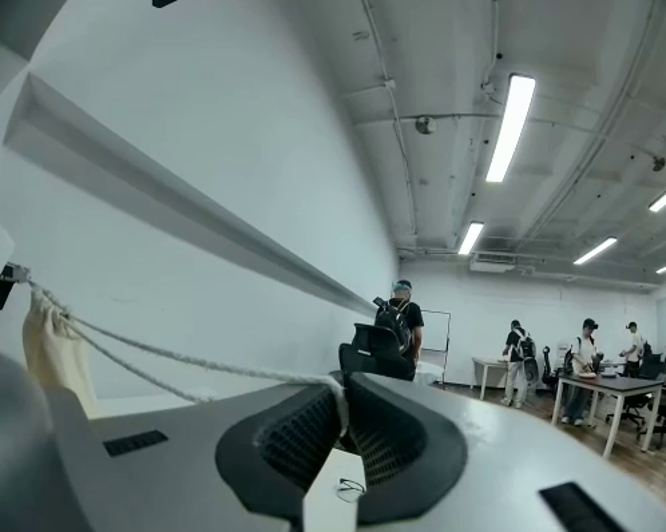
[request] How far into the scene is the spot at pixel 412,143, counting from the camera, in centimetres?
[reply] 212.7 cm
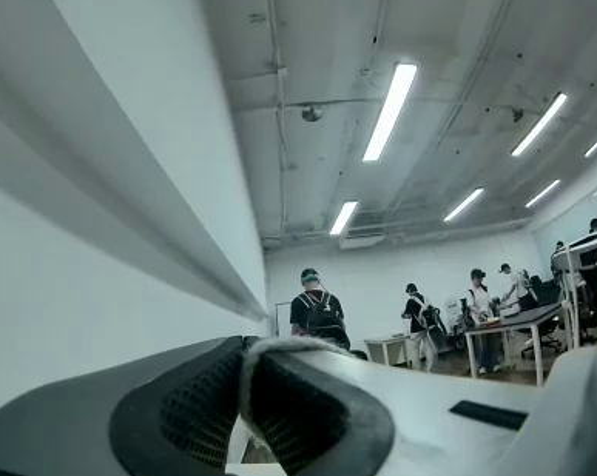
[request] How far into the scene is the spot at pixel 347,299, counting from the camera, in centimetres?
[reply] 553.2 cm
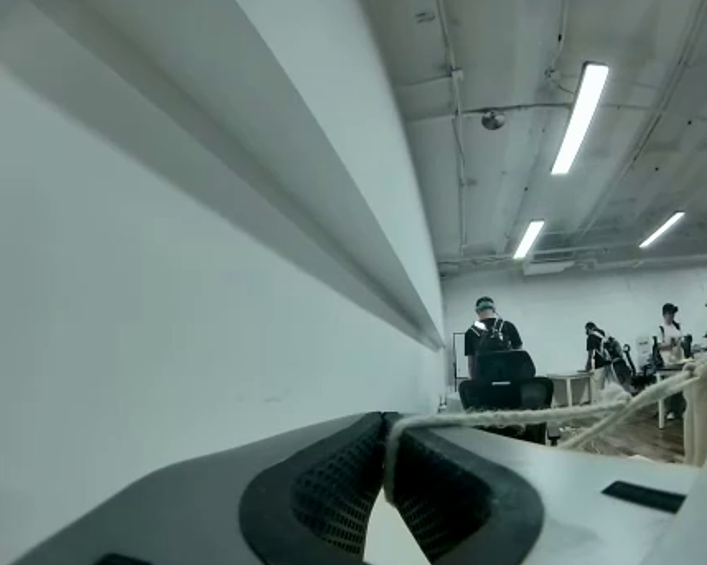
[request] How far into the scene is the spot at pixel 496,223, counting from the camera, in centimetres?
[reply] 371.2 cm
